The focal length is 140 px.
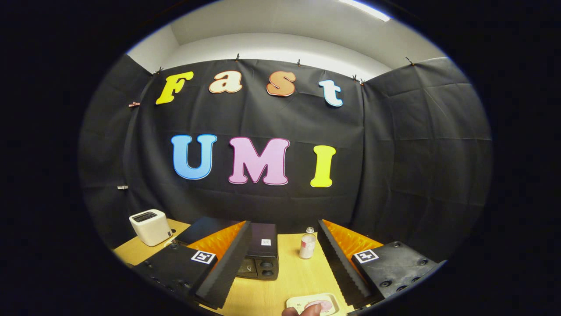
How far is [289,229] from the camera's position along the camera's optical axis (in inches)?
33.09

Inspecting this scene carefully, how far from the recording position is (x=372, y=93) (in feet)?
3.02

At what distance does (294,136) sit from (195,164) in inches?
25.32

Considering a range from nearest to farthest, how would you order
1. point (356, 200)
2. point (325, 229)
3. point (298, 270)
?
point (325, 229) → point (298, 270) → point (356, 200)

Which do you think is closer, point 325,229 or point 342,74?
point 325,229

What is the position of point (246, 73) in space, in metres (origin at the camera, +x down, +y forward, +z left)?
(-0.750, 0.812, 0.279)

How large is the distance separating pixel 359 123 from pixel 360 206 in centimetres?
74.7

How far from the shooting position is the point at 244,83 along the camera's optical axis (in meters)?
0.81

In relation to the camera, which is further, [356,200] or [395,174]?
[356,200]

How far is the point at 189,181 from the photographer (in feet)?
2.41

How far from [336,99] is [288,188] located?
2.824 feet

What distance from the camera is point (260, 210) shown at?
812mm

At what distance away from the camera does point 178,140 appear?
72.4 centimetres

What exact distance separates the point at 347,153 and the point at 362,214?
550 millimetres

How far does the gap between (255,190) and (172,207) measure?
611mm

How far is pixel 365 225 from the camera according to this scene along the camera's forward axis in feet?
2.96

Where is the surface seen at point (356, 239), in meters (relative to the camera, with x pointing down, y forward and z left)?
(0.068, 0.088, -0.056)

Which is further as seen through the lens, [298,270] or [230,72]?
[230,72]

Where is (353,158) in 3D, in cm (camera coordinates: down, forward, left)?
(-4.3, 96.6, -50.2)

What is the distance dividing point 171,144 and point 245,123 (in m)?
0.52

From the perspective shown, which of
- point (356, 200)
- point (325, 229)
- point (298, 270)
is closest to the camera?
point (325, 229)

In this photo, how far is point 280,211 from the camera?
0.83m

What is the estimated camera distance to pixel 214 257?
0.06 metres
